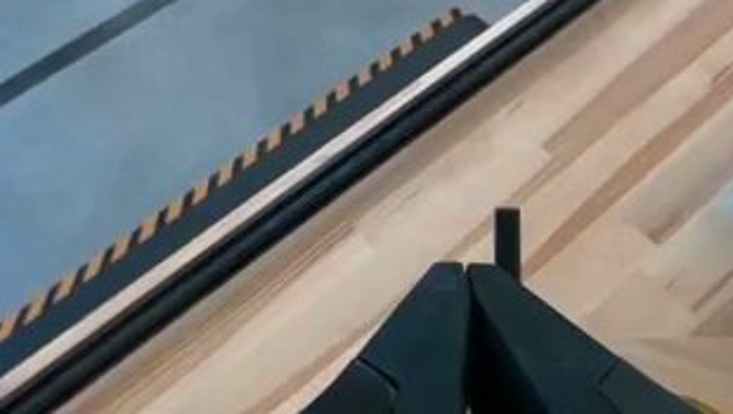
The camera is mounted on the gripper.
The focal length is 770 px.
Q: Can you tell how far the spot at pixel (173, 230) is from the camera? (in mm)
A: 1621 mm
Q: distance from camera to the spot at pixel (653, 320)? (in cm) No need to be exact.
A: 49 cm
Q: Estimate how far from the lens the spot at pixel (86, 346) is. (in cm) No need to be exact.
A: 51 cm
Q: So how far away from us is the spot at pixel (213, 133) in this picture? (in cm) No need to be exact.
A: 175 cm
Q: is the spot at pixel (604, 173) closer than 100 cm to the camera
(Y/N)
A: Y
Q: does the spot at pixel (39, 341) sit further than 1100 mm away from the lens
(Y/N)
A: Y
